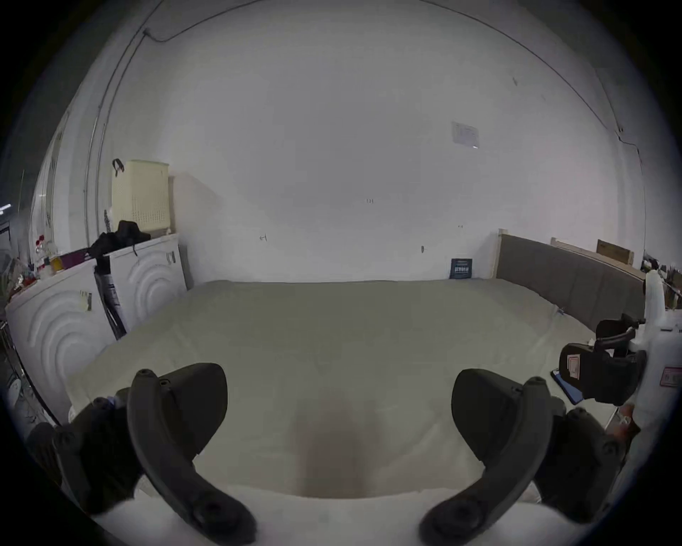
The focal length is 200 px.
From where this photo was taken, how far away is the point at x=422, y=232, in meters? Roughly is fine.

Approximately 1.18 meters.

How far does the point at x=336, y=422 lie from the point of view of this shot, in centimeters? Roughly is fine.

Approximately 34 centimeters.

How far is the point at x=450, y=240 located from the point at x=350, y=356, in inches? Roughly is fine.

Approximately 41 inches.

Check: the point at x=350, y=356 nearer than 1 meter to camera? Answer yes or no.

Yes.

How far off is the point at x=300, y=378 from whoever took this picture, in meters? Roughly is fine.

Approximately 0.46 meters.

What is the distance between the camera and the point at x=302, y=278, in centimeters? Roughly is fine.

Approximately 125 centimeters.

